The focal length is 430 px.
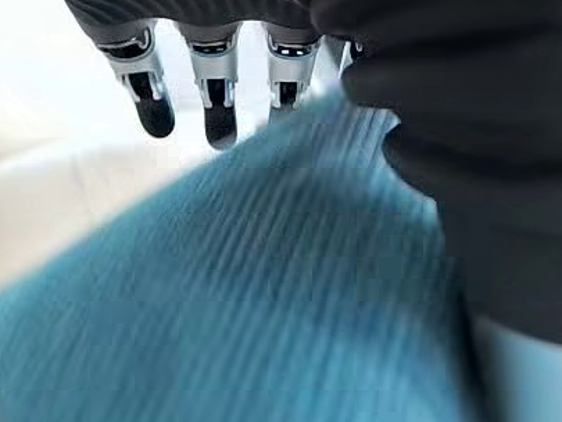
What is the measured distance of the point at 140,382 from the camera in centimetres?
7.6

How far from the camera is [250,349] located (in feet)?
0.244

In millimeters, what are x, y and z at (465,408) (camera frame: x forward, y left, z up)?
(75, -32, -34)

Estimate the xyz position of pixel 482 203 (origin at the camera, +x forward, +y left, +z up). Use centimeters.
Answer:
(6.1, -2.8, 0.1)

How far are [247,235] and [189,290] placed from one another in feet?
0.053

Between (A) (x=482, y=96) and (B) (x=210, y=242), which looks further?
(B) (x=210, y=242)

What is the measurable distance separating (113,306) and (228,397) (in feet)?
0.108

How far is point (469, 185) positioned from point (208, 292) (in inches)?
1.97

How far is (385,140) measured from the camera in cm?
7.3

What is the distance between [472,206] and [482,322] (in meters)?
0.024

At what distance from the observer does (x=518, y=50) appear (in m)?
0.050

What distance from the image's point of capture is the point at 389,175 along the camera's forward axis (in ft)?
0.299

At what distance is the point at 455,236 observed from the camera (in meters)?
0.069

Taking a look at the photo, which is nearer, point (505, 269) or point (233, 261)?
point (505, 269)

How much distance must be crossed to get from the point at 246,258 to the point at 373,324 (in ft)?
0.090

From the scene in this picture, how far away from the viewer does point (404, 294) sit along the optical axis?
78mm

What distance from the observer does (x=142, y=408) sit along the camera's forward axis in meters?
0.073

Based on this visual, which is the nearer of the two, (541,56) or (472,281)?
(541,56)

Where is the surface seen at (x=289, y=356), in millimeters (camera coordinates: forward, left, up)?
(72, -1, -24)

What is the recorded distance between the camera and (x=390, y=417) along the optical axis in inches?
2.70

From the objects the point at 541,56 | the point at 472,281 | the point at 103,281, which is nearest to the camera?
the point at 541,56

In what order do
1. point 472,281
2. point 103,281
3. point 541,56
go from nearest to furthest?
point 541,56 < point 472,281 < point 103,281
